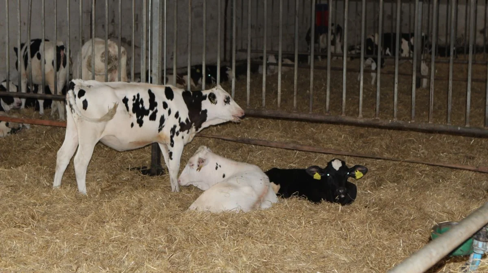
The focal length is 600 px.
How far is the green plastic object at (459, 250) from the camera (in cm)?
372.9
